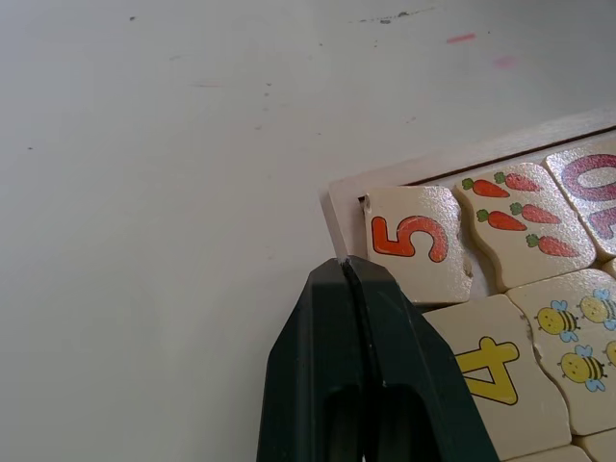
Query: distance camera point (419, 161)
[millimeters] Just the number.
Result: 126
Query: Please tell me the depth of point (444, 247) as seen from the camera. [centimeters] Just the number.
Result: 10.7
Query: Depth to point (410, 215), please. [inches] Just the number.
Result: 4.4
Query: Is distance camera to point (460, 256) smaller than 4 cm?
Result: No
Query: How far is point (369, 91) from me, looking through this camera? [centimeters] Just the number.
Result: 14.3
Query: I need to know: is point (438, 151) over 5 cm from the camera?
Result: Yes
